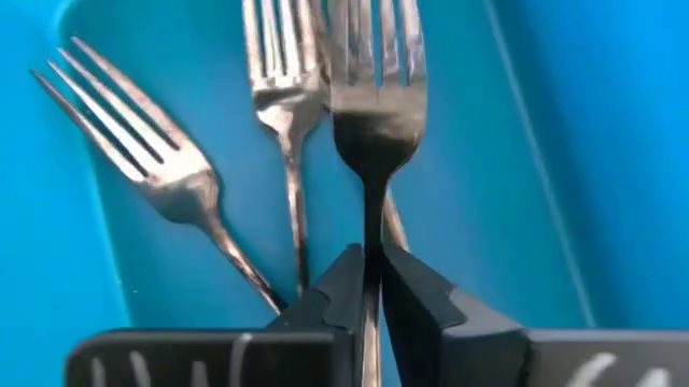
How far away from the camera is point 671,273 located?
111 mm

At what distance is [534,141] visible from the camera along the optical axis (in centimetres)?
13.8

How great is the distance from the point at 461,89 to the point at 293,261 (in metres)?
0.094

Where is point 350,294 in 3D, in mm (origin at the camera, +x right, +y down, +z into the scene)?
(2, 20, 71)

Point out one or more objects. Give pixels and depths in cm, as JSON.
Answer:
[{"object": "plain grey metal fork", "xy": [370, 118], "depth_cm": 9.9}]

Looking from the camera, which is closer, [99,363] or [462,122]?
[99,363]

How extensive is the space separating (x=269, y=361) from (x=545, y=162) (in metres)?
0.137

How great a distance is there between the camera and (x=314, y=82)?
0.402 ft

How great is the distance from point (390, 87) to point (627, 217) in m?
0.096

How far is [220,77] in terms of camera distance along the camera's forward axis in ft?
0.436

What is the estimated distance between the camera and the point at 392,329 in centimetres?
9.3

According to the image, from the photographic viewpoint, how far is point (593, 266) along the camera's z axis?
0.132 meters

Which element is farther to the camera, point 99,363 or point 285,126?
point 285,126

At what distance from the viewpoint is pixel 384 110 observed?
9.9cm

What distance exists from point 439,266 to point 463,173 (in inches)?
1.45

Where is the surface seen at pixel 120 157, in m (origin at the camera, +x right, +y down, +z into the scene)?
(-0.080, -0.014, 0.125)

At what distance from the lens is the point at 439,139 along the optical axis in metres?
0.136
